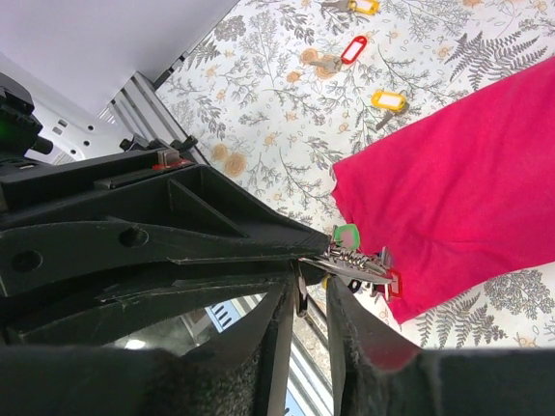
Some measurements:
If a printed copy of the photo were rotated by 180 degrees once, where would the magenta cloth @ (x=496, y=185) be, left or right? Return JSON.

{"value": "left"}

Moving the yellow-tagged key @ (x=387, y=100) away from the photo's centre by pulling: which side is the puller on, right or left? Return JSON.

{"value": "right"}

